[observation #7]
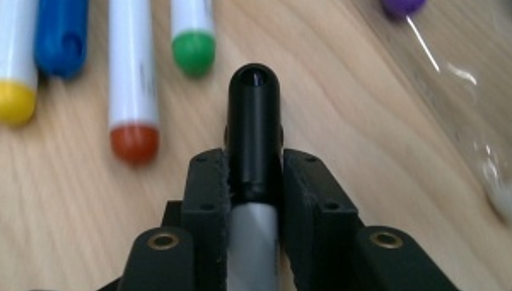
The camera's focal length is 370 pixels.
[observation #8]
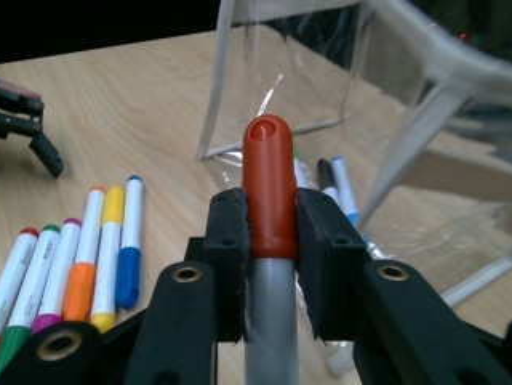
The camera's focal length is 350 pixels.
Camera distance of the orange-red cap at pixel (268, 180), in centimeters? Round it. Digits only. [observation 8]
12
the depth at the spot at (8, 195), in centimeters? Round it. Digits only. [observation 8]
31
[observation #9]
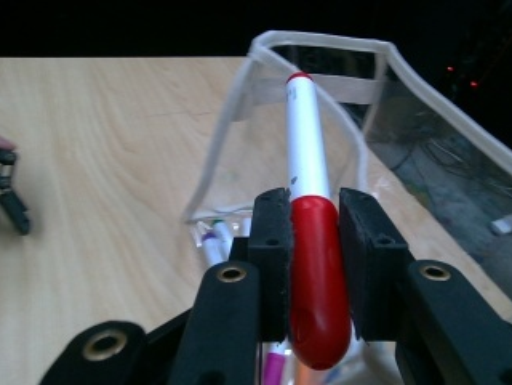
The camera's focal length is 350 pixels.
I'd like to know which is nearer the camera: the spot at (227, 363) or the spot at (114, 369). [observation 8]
spot at (114, 369)
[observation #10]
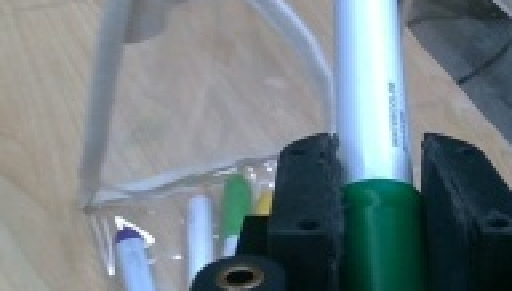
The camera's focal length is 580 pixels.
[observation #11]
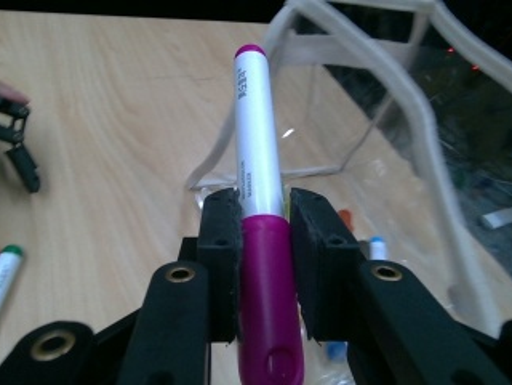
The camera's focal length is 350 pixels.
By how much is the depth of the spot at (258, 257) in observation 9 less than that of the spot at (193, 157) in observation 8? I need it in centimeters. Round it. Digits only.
30
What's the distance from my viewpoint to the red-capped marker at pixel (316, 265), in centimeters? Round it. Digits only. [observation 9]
9
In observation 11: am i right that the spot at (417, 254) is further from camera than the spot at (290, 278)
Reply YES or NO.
YES
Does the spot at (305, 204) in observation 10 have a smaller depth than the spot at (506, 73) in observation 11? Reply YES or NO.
YES
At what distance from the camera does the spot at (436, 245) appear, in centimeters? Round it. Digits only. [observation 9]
43
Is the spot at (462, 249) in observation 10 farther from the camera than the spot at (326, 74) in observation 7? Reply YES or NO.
NO
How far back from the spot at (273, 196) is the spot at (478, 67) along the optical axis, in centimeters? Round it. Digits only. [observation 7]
6
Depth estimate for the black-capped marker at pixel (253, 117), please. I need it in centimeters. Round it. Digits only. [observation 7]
9
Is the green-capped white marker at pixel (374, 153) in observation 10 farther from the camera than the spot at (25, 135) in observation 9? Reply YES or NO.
NO
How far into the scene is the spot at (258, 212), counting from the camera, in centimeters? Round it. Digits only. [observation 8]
11
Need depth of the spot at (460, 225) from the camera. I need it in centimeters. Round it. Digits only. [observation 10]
8
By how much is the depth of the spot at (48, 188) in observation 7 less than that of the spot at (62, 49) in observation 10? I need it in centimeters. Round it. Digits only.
33
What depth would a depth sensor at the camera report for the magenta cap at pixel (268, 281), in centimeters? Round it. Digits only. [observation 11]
9
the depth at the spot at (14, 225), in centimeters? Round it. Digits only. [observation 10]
35
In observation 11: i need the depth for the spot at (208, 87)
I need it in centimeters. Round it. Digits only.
47
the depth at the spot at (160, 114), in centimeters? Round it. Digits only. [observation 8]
43
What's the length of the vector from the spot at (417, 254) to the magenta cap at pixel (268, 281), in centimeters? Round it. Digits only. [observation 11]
35
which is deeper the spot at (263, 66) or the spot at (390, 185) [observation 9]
spot at (390, 185)
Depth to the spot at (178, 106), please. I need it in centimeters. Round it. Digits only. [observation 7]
12
